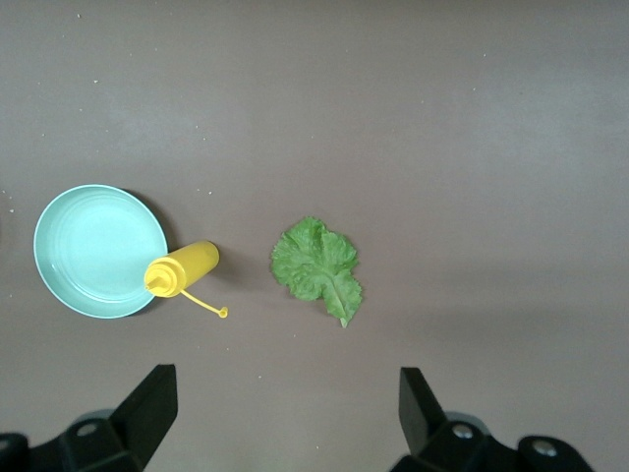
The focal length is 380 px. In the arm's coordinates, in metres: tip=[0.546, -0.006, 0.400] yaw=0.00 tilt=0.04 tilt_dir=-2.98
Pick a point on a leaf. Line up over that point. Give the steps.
Leaf: at (313, 260)
Spot straight below the gripper: (317, 245)
Offset right in the image ≈ -0.007 m
Offset up in the image ≈ -0.021 m
Image right, in the arm's axes = (cos(yaw), sin(yaw)) = (cos(0.00), sin(0.00)) = (1.000, 0.000)
Image up, in the arm's axes = (-sin(yaw), cos(yaw)) = (0.000, 1.000)
Move = offset right * image right + offset up * image up = -0.007 * (1.000, 0.000) + (-0.021) * (0.000, 1.000) = (-0.007, -0.021) m
New position = tip + move = (0.546, -0.006) + (-0.007, -0.021) = (0.539, -0.027) m
Distance to move = sqrt((-0.007)^2 + (-0.021)^2) = 0.022 m
Already lined up (within 0.02 m)? 0.022 >= 0.02, so no
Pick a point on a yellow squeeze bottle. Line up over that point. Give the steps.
Yellow squeeze bottle: at (175, 270)
Spot straight below the gripper: (317, 245)
Offset right in the image ≈ -0.153 m
Offset up in the image ≈ -0.007 m
Image right, in the arm's axes = (cos(yaw), sin(yaw)) = (cos(0.00), sin(0.00)) = (1.000, 0.000)
Image up, in the arm's axes = (-sin(yaw), cos(yaw)) = (0.000, 1.000)
Move = offset right * image right + offset up * image up = -0.153 * (1.000, 0.000) + (-0.007) * (0.000, 1.000) = (-0.153, -0.007) m
New position = tip + move = (0.546, -0.006) + (-0.153, -0.007) = (0.393, -0.013) m
Distance to move = sqrt((-0.153)^2 + (-0.007)^2) = 0.153 m
Already lined up (within 0.02 m)? 0.153 >= 0.02, so no
